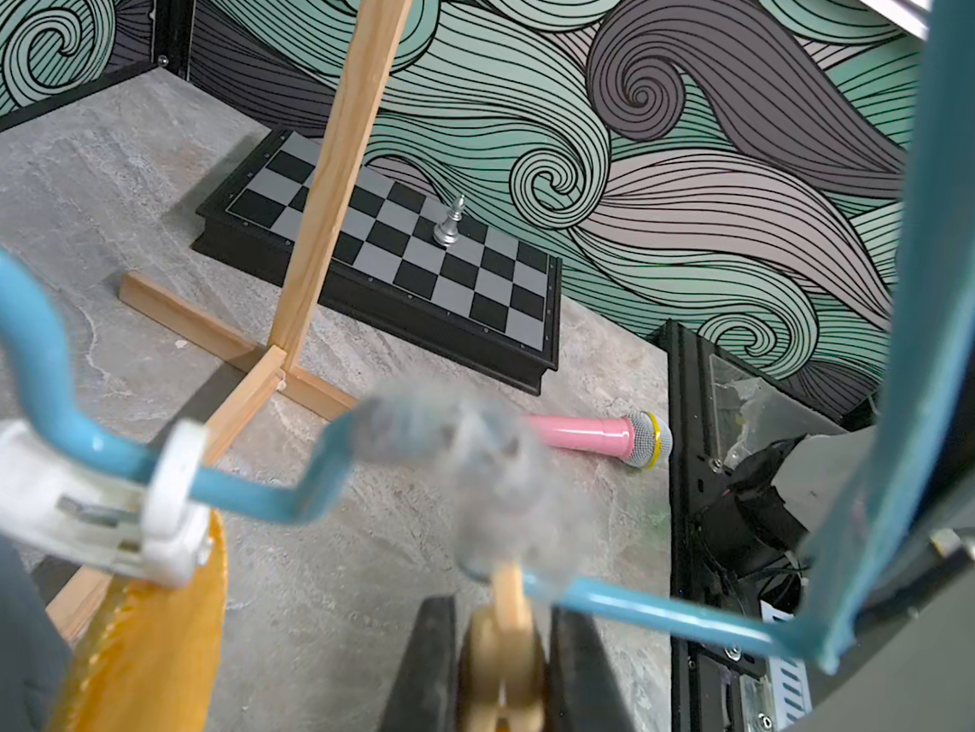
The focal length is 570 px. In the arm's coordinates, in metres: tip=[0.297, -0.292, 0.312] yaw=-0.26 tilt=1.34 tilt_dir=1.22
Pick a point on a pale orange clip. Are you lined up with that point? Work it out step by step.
Pale orange clip: at (502, 672)
Where the gripper would land if it went straight down: below the picture
Offset right in the picture ~ -0.006 m
Offset up in the picture ~ -0.012 m, after correcting for the viewing angle (in raw pixels, the point is above the landing spot)
Picture right, in the arm's axes = (cos(yaw), sin(yaw)) = (cos(-0.26), sin(-0.26)) = (0.966, -0.257)
Picture up, in the arm's axes = (-sin(yaw), cos(yaw)) = (0.257, 0.966)
Move = offset right * picture right + offset up * picture up = -0.006 * (0.966, -0.257) + (-0.012) * (0.257, 0.966) = (-0.009, -0.010) m
Goal = tip + move = (0.297, -0.292) + (-0.009, -0.010) = (0.288, -0.302) m
Length of the move = sqrt((-0.009)**2 + (-0.010)**2) = 0.013 m
Lined up (within 0.02 m)? 0.013 < 0.02, so yes
